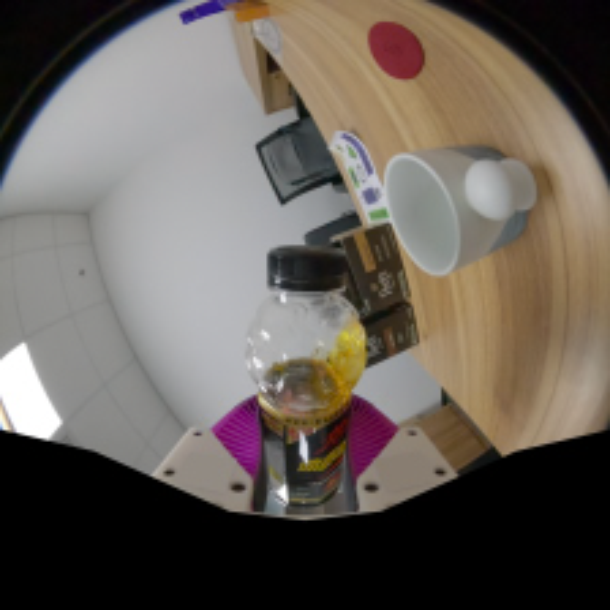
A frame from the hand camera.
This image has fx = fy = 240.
- Of the two, the purple label at (363, 186) and the wooden table at (505, 314), which is closest to the camera?
- the wooden table
- Please compare the spot at (445, 420) and the spot at (439, 216) and say which is nearer to the camera.
- the spot at (439, 216)
- What depth does the camera see the spot at (134, 148) at?
- 113 cm
- Depth estimate for the spot at (483, 423), please.
- 25 cm
- How far off is the wooden table at (505, 314) from the purple label at (363, 186)?
- 35 cm
- how far away is the spot at (502, 270) from the camera in this shot
- 16 cm
- Give the depth of the spot at (445, 447) relative to the camera.
- 149 cm
- At what distance from the camera does the spot at (426, 379) appear?
- 197 cm
